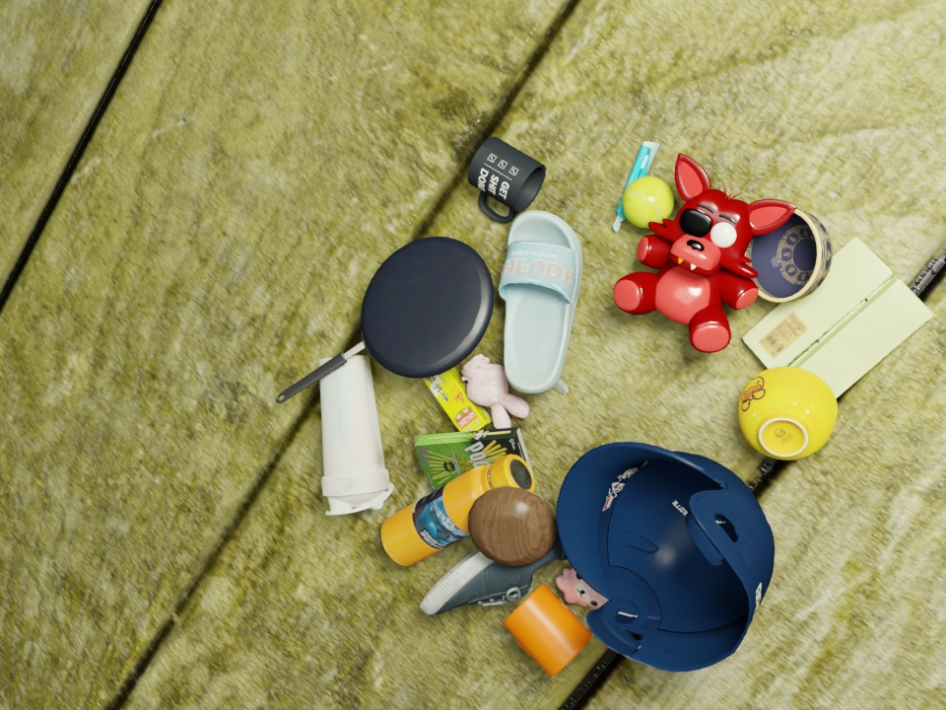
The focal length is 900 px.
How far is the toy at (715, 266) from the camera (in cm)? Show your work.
Opposite edges: (776, 199), (701, 351)
Physical size ≈ 20.4 cm
Size in pixels = √((776 - 701)² + (351 - 199)²) = 169 px
Depth = focal length · physical size / size in pixels = 900 · 20.4 / 169 = 108.6 cm
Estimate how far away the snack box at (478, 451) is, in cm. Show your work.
Opposite edges: (420, 465), (522, 436)
Physical size ≈ 14.6 cm
Size in pixels = √((522 - 420)² + (465 - 436)²) = 106 px
Depth = focal length · physical size / size in pixels = 900 · 14.6 / 106 = 124.0 cm
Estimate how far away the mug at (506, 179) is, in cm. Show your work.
Opposite edges: (470, 163), (533, 200)
Physical size ≈ 9.8 cm
Size in pixels = √((533 - 470)² + (200 - 163)²) = 73 px
Depth = focal length · physical size / size in pixels = 900 · 9.8 / 73 = 120.8 cm
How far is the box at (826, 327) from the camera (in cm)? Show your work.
Opposite edges: (765, 367), (883, 261)
Physical size ≈ 19.1 cm
Size in pixels = √((883 - 765)² + (367 - 261)²) = 159 px
Depth = focal length · physical size / size in pixels = 900 · 19.1 / 159 = 108.1 cm
